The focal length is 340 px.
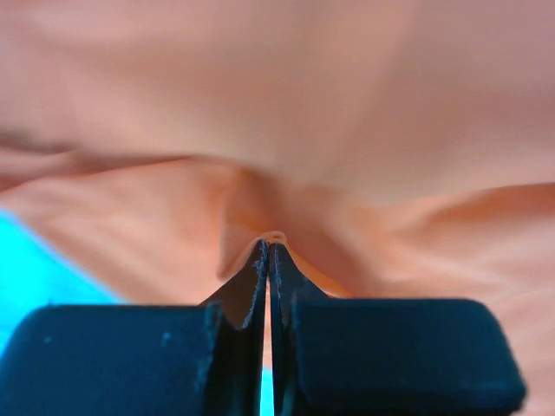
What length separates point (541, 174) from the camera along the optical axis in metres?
0.14

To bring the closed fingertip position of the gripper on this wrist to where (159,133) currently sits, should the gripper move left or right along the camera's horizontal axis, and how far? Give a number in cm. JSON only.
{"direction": "left", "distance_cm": 5.6}

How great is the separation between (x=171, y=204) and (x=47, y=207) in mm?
85

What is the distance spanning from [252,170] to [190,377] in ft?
0.47

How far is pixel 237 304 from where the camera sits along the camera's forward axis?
82 millimetres

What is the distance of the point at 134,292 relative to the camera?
0.778 feet

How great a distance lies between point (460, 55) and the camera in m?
0.12

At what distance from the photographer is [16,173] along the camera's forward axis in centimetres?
20.2

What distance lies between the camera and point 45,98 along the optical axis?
0.564 feet

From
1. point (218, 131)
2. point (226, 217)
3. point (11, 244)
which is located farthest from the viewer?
point (11, 244)

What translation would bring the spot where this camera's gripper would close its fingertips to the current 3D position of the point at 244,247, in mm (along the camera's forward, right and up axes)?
(40, -15, -3)

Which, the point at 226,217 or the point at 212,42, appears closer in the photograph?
the point at 212,42

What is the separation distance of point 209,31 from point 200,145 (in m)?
0.05

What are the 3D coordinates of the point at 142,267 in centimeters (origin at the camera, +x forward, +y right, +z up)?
(22.4, -8.9, -3.8)

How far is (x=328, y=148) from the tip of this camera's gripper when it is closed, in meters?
0.05

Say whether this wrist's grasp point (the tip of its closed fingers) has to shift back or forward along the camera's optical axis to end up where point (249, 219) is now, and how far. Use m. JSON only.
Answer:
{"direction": "forward", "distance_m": 0.034}

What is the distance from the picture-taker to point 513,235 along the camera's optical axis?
0.16 meters

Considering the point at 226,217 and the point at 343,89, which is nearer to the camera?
the point at 343,89

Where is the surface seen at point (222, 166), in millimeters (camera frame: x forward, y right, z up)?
(173, -28, 22)

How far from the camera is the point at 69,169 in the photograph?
194 millimetres

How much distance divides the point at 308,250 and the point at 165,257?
9.1 centimetres

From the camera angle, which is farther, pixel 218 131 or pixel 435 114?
pixel 218 131

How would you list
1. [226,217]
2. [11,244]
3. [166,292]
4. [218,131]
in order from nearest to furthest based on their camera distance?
[218,131]
[226,217]
[166,292]
[11,244]

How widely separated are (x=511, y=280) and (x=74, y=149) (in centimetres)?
24.4

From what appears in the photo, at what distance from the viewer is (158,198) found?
18.5 cm

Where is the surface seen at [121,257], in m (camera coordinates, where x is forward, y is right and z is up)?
(0.222, -0.103, -0.031)

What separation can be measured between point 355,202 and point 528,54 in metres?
0.09
